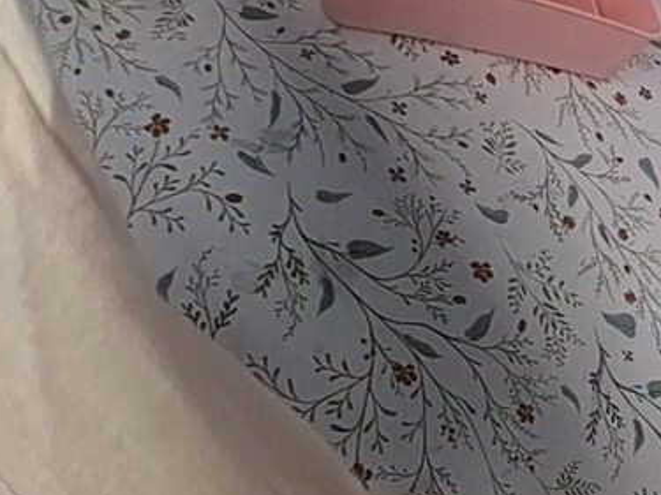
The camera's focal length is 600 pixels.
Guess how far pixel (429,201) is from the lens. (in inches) ~16.9 in.
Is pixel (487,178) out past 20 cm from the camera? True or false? True.
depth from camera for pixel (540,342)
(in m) ~0.399 m.
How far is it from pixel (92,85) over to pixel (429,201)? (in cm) ~26.9 cm.
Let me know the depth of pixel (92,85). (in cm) ~42.4 cm.
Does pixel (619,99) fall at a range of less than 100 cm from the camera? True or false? True.
